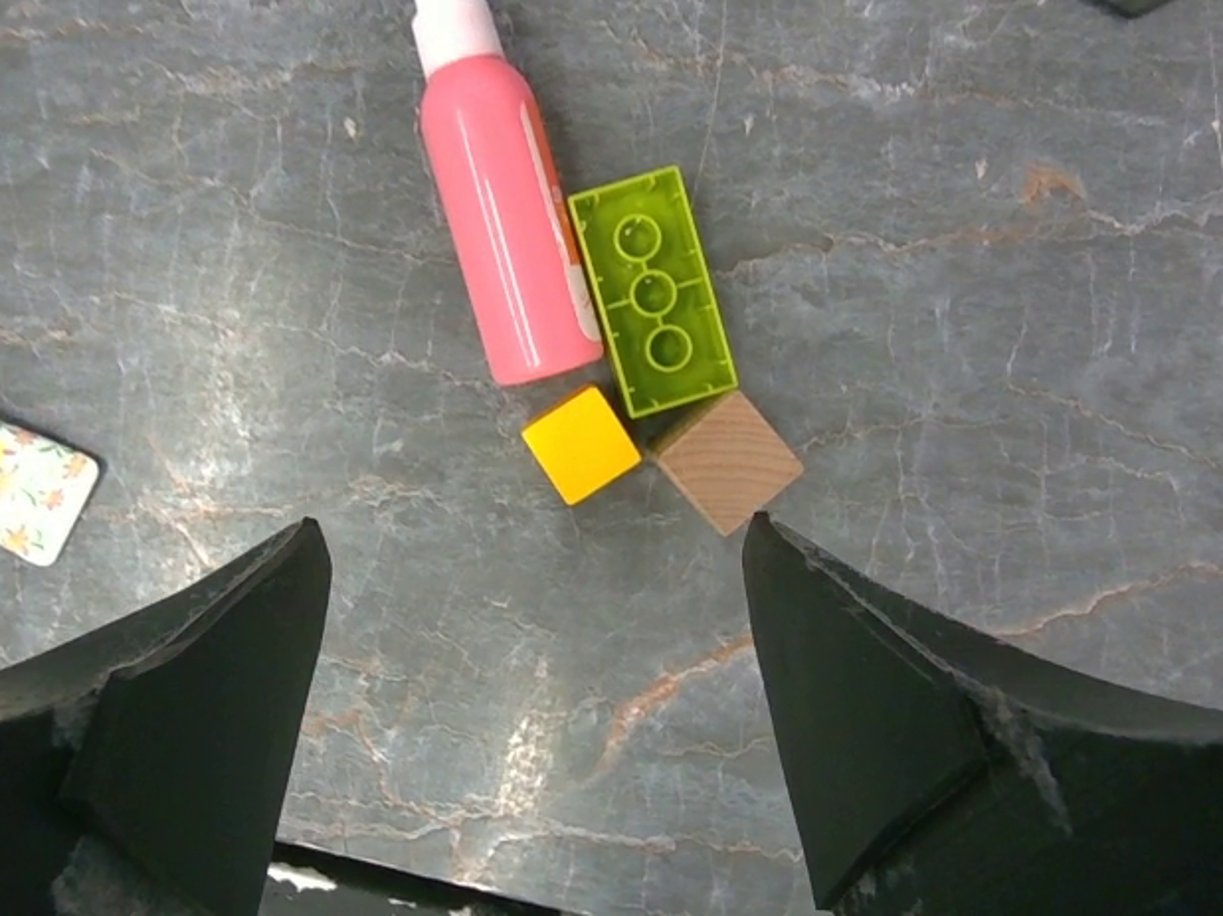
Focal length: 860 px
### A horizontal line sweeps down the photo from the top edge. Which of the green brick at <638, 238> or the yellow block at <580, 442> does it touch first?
the green brick

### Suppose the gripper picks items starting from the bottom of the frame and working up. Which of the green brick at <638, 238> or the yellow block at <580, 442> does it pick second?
the green brick

